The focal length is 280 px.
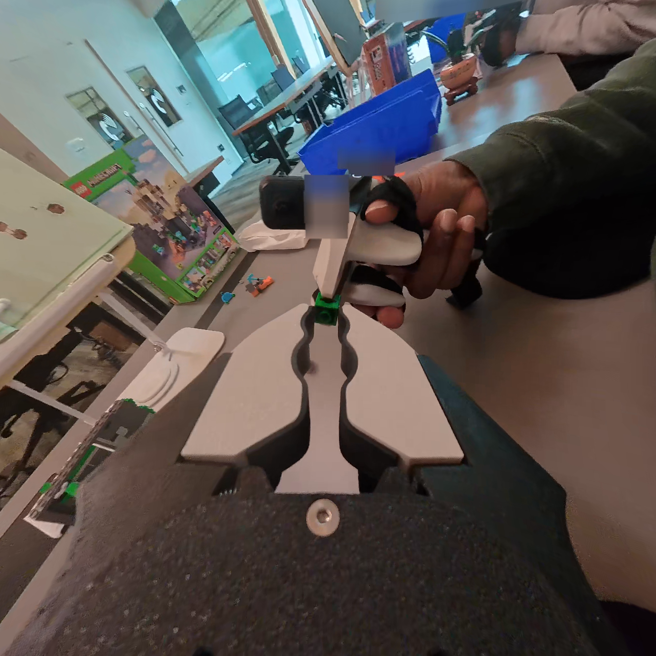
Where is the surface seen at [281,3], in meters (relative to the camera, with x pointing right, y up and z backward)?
(-0.790, 5.451, -4.629)

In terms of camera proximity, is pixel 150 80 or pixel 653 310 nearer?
pixel 653 310

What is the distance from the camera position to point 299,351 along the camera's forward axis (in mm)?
97

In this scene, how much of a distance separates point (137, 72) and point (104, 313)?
5114 millimetres

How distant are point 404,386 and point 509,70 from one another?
0.958m

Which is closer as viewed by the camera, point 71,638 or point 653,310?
point 71,638

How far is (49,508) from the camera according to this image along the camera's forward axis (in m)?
0.242

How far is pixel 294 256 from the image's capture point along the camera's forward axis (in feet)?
1.695

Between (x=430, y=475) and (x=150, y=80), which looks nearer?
(x=430, y=475)

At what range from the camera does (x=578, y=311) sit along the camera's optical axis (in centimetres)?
22.1

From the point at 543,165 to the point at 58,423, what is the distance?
8.637ft

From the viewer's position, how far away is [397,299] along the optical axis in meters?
0.184

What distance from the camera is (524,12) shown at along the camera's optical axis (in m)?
0.641

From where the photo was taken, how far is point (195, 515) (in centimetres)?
4.9

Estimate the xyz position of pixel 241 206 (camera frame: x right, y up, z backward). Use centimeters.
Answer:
(-121.0, 169.2, -384.5)

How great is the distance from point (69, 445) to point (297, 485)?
0.442 meters

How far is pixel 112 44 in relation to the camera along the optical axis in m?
3.998
